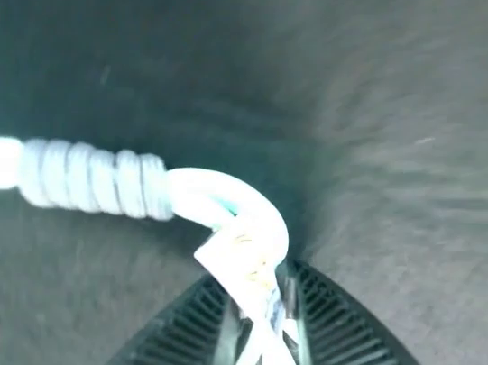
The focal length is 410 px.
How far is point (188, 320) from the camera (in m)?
0.10
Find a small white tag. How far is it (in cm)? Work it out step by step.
Pixel: (236, 255)
Endpoints: (218, 231), (278, 298)
Span in pixels = √((278 - 218)² + (298 - 231)²) = 90 px
Real span ≈ 2.7 cm
Depth = focal length · real span / span in pixels = 410 · 2.7 / 90 = 12.3 cm
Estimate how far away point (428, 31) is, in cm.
11.0
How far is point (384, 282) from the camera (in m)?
0.14
